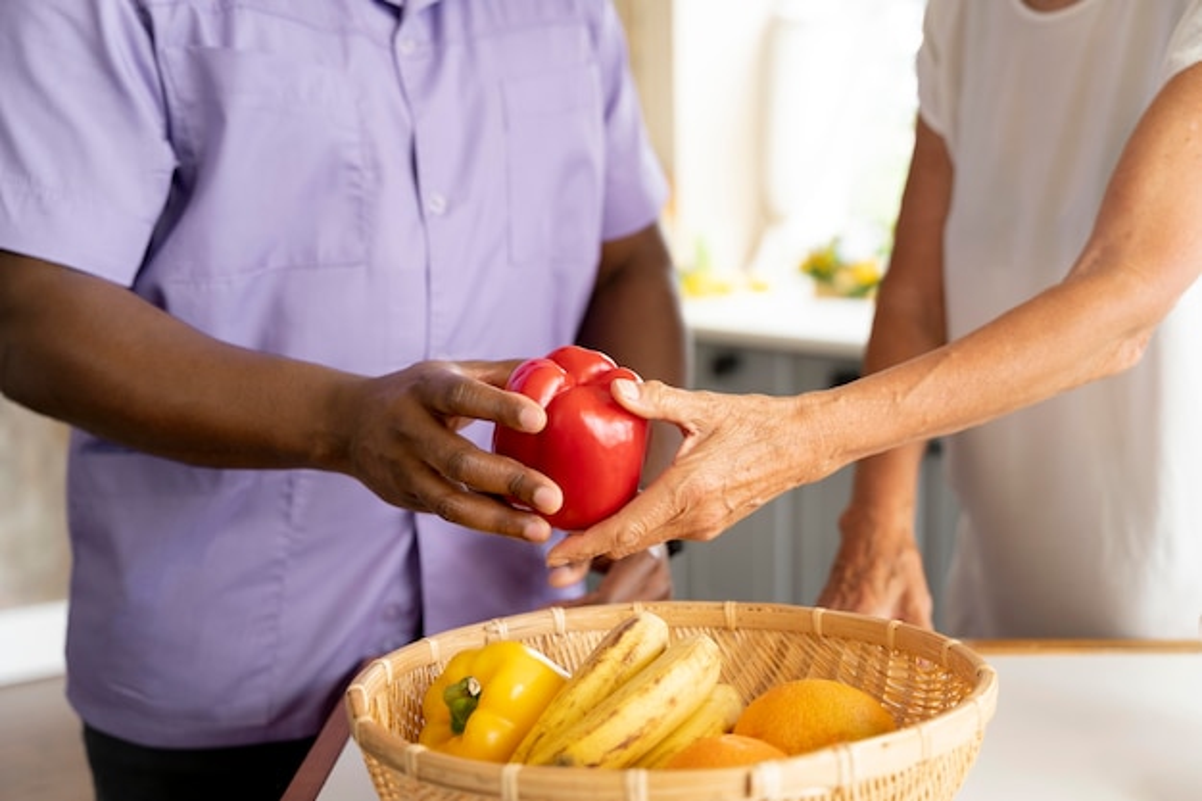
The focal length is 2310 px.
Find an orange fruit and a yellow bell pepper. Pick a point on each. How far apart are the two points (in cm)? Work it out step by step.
Orange fruit: at (813, 715), depth ≈ 116.9 cm
Yellow bell pepper: at (488, 700), depth ≈ 118.9 cm
Difference in the image plane ≈ 16.5 cm
Depth difference = 118.9 - 116.9 = 2.0 cm
Total distance = √(difference in the image plane² + depth difference²) = √(16.5² + 2.0²) = 16.6 cm
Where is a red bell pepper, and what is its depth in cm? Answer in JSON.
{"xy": [578, 435], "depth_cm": 128.4}
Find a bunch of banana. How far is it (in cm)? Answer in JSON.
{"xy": [625, 698], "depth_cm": 113.7}
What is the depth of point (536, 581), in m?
1.687
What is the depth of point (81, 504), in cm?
160.9
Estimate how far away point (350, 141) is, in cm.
156.2
